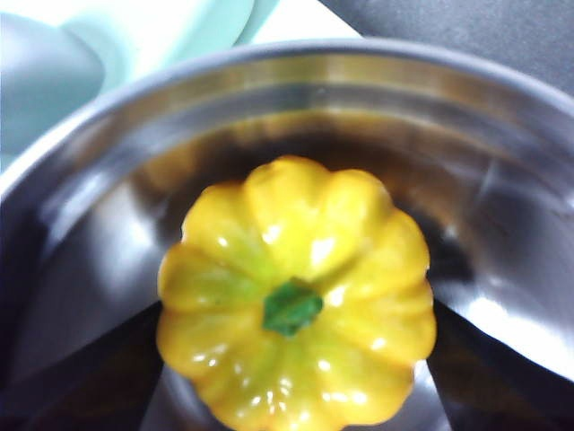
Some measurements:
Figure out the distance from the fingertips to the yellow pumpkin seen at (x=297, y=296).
0.028 meters
